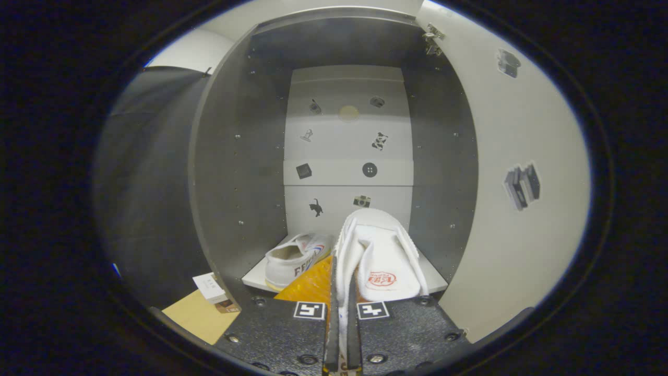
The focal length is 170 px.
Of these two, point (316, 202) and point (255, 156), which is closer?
point (255, 156)

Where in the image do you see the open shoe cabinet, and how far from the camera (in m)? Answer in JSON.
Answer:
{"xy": [235, 157], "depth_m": 0.241}

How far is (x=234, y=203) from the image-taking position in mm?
243

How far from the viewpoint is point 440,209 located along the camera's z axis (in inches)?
10.30

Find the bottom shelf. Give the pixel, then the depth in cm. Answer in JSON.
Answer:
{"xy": [259, 274], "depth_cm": 24.2}

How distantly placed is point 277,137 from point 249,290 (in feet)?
1.352

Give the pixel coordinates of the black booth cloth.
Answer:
[146, 183]

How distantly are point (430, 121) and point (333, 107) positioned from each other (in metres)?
0.266

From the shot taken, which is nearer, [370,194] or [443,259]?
[443,259]

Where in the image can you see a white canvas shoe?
(383,260)

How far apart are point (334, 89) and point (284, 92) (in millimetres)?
147

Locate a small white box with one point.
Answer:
(210,286)

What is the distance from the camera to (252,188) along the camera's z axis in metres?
0.298

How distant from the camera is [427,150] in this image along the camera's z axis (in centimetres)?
31.6

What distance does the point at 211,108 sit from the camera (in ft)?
0.526

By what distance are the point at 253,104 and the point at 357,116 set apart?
0.883 feet

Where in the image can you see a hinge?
[431, 40]

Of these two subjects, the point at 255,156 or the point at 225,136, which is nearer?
the point at 225,136

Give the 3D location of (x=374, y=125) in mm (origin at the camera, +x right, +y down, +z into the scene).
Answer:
(94, -195, 409)

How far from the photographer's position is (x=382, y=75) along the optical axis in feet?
1.273

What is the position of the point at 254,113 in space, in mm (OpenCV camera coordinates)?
(-172, -179, 275)

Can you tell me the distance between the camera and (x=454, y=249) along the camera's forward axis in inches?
7.69

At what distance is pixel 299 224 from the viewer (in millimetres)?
451
